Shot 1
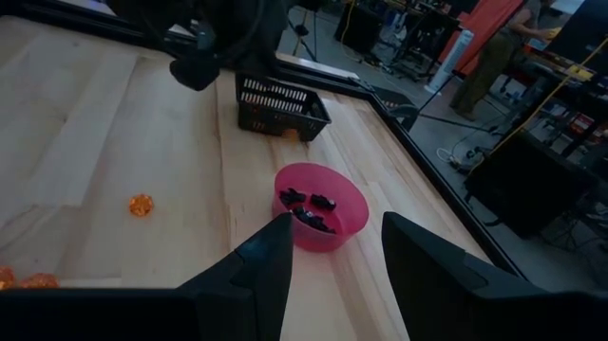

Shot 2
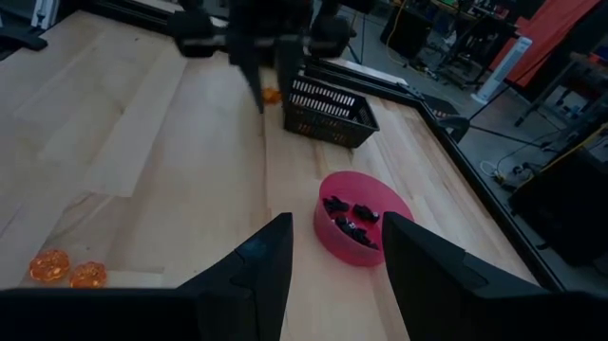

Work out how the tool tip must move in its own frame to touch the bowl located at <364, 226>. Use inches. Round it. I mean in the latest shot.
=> 2 inches right, 6 inches down and 10 inches forward from the fingertips.
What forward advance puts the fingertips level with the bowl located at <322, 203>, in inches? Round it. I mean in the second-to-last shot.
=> That'd be 11 inches.
